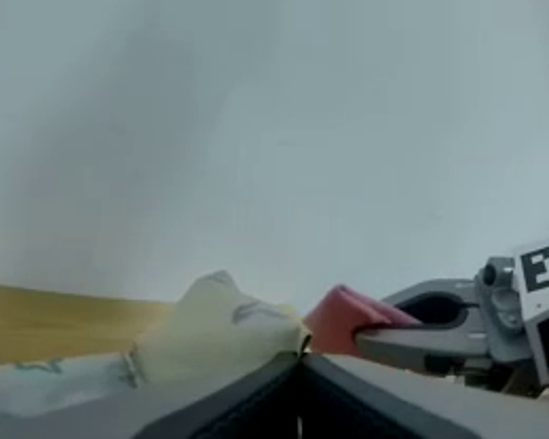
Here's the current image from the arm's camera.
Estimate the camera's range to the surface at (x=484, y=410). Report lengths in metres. Approximately 0.061 meters.
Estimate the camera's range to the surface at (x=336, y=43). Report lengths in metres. Approximately 0.522 meters.
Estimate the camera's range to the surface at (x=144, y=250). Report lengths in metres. Approximately 0.473 meters.
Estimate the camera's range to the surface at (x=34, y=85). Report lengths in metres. Approximately 0.336 meters.
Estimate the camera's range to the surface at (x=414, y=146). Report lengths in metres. Approximately 0.700 meters.
